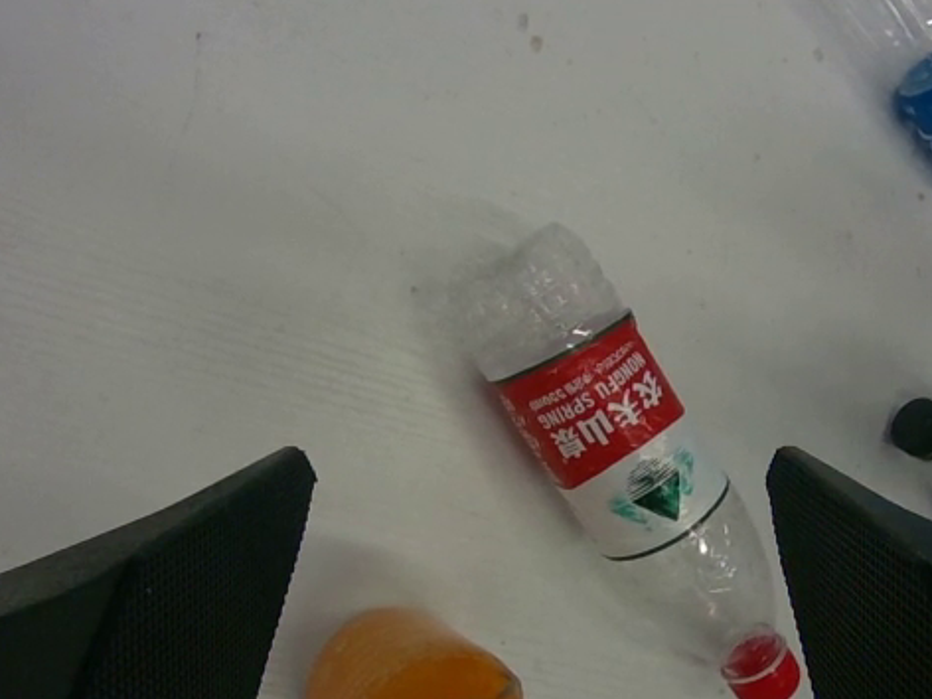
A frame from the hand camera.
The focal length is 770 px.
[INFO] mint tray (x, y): Can't see any mint tray
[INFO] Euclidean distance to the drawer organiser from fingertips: No drawer organiser in view
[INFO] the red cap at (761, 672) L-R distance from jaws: Right: 9.1 centimeters
